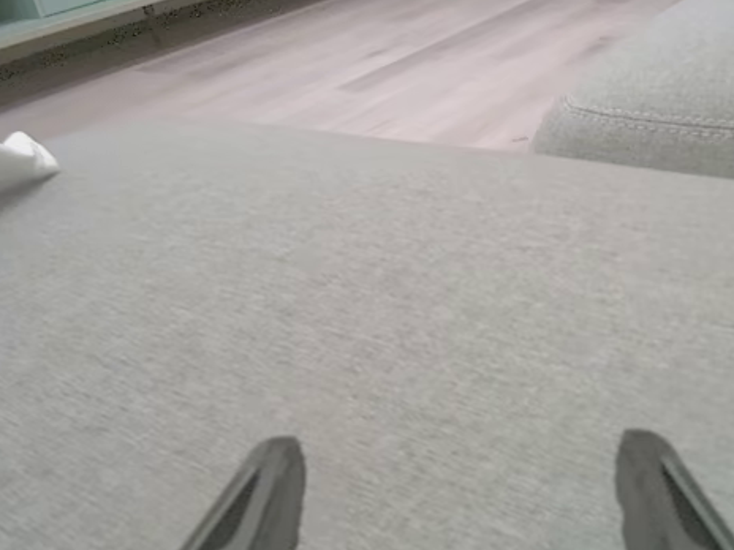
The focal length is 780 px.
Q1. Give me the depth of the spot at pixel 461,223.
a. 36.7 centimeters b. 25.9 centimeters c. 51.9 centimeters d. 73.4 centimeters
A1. b

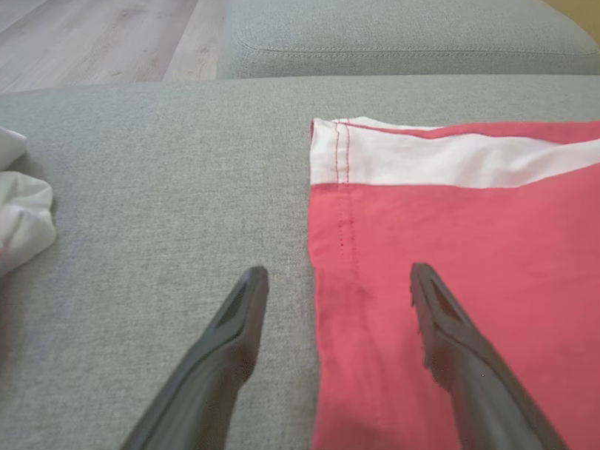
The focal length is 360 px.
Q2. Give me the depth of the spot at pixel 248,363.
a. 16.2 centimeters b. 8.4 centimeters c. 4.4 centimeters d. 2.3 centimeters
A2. b

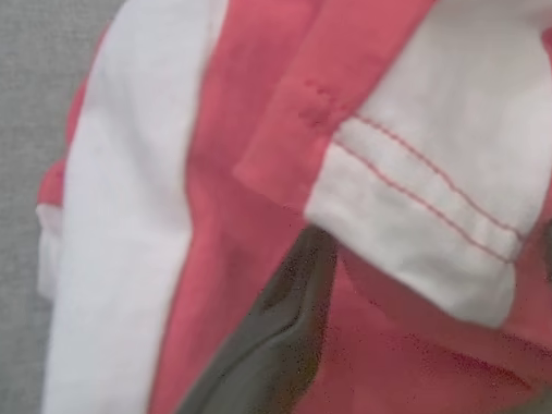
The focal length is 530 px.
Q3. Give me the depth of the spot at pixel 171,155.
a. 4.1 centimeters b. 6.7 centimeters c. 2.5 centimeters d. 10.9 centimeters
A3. d

